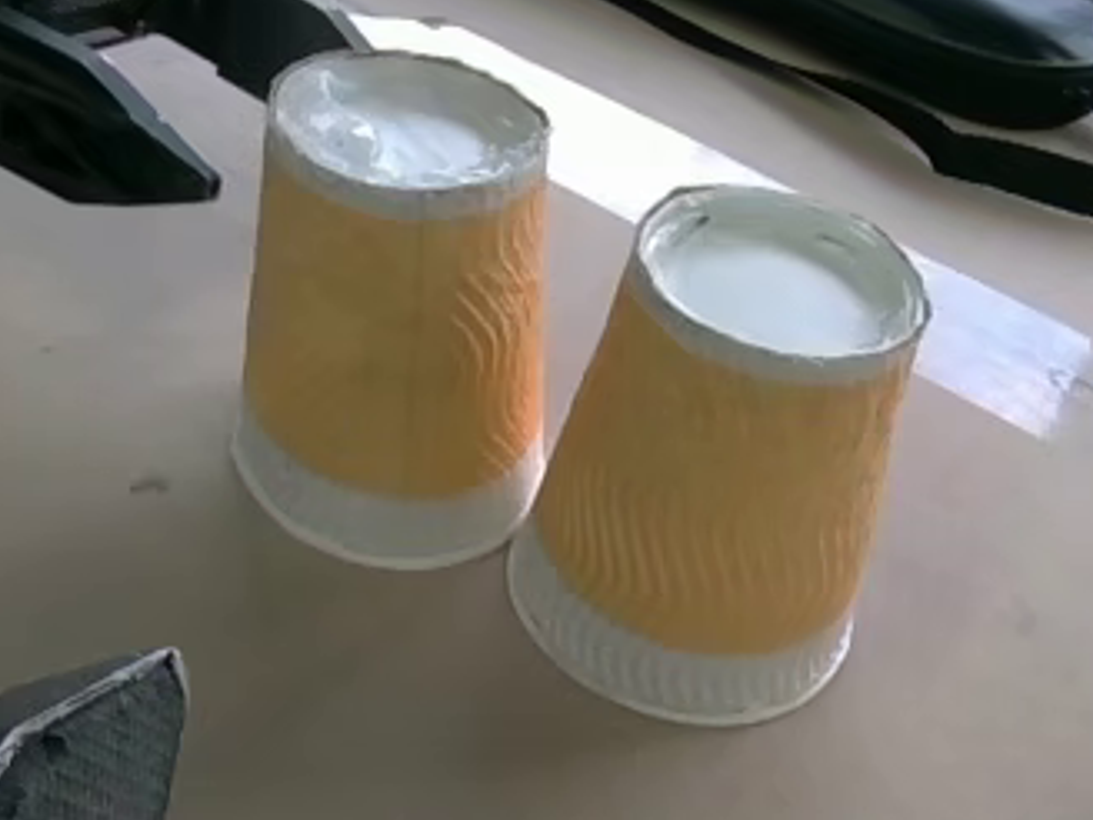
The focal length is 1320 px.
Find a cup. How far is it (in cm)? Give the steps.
Position in the image: (694, 541)
Endpoints: (636, 709), (831, 213)
Span in pixels = sqrt((831 - 636)^2 + (709 - 213)^2) = 533 px
Actual span: about 10.5 cm
Depth = focal length * actual span / span in pixels = 1320 * 10.5 / 533 = 26.0 cm
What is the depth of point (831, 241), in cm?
25.3
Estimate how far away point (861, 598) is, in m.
0.292
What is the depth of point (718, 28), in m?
0.494
